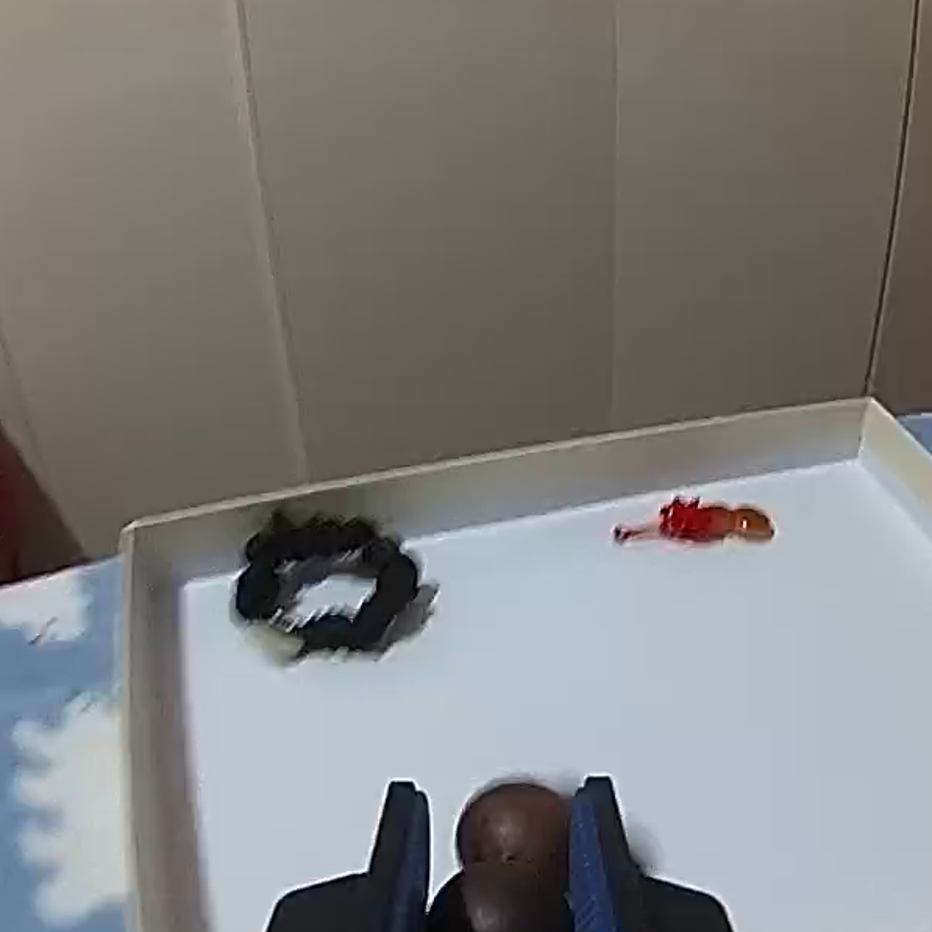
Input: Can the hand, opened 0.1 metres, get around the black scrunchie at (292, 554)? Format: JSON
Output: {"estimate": true}
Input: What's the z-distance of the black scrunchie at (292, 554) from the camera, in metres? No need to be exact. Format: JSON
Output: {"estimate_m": 0.36}
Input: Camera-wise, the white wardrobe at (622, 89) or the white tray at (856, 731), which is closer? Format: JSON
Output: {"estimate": "white tray"}
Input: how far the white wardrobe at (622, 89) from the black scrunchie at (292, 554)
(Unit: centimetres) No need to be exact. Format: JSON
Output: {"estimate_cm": 84}
